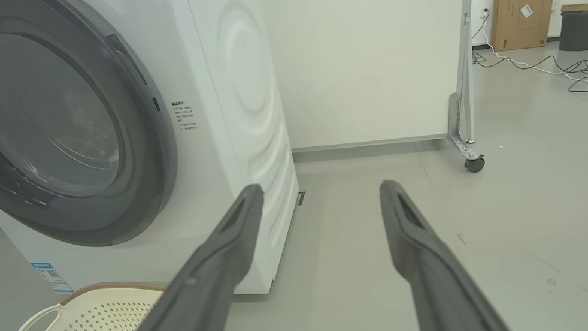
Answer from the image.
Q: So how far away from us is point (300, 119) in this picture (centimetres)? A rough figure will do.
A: 114 cm
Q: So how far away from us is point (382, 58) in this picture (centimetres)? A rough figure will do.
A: 100 cm
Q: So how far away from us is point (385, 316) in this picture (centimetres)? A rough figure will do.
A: 59 cm
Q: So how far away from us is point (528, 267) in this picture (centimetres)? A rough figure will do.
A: 61 cm
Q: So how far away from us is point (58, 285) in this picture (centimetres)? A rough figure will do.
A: 79 cm
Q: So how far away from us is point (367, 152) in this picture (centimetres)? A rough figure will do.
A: 124 cm
